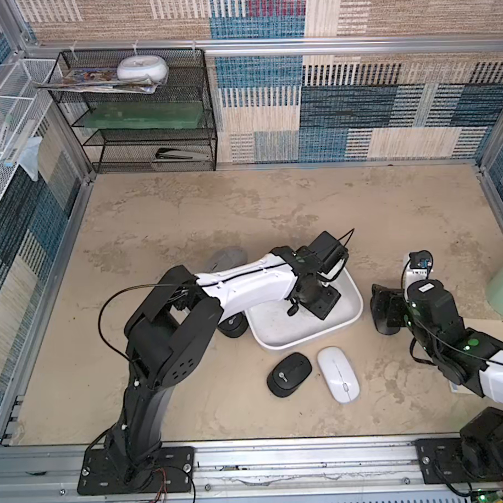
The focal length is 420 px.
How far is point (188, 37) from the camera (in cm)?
94.9
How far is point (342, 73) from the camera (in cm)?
104.7
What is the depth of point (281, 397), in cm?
82.3
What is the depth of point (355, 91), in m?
1.085
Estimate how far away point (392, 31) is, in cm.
95.6
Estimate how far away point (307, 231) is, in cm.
108.5
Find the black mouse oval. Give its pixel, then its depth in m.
(287, 374), 0.835 m
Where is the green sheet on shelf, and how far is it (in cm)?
(100, 115), 101.3 cm
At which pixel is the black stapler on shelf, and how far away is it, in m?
(162, 151), 1.123 m
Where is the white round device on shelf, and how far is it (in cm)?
(135, 68), 90.8 cm
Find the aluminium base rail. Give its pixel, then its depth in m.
(427, 480), 0.729 m
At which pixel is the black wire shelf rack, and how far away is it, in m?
(151, 109), 1.122 m
